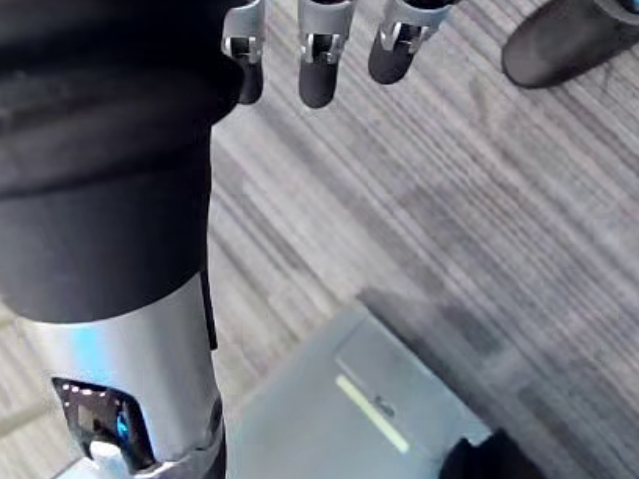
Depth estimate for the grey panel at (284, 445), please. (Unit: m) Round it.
0.39 metres or so.
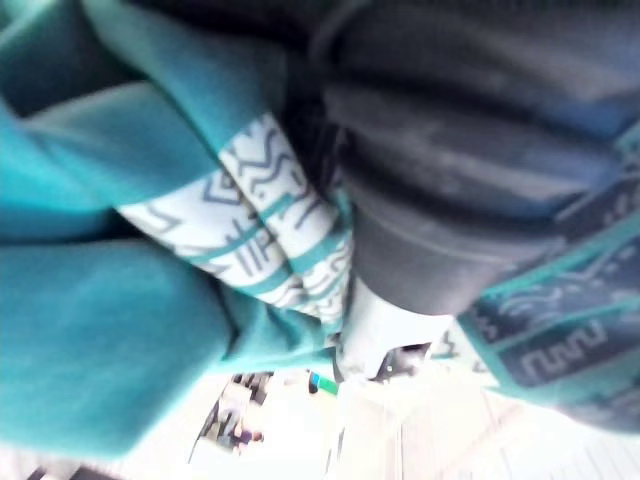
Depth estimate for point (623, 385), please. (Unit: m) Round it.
0.08 metres or so.
